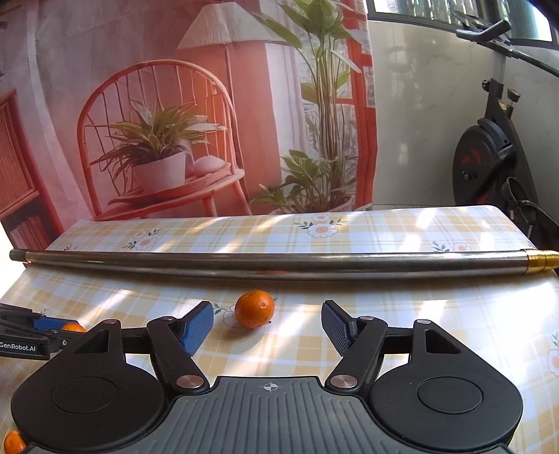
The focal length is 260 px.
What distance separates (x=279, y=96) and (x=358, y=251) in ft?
1.751

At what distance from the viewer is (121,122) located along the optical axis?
1.640 feet

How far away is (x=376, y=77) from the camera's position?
0.939 metres

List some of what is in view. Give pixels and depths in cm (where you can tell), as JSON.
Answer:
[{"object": "exercise bike", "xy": [489, 168]}, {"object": "small orange", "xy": [254, 309], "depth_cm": 21.2}]

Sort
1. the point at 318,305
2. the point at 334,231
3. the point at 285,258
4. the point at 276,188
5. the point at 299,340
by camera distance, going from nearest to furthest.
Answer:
the point at 299,340, the point at 318,305, the point at 285,258, the point at 334,231, the point at 276,188

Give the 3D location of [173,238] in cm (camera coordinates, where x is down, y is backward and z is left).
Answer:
(-0.9, -38.2, 14.4)

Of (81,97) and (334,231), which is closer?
(334,231)

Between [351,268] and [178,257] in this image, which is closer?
[351,268]

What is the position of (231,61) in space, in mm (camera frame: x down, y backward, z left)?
(-451, -527, 90)

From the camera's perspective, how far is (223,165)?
669 mm

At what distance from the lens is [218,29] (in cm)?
46.6

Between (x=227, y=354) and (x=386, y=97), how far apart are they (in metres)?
1.251

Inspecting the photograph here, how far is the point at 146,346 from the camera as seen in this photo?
0.079 meters

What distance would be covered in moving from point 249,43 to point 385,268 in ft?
2.042

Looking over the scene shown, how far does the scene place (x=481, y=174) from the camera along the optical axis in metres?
0.746

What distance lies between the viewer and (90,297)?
28.6 cm

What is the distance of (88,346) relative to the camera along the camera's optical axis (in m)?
0.064

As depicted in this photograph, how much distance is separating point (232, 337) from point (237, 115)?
0.572 metres
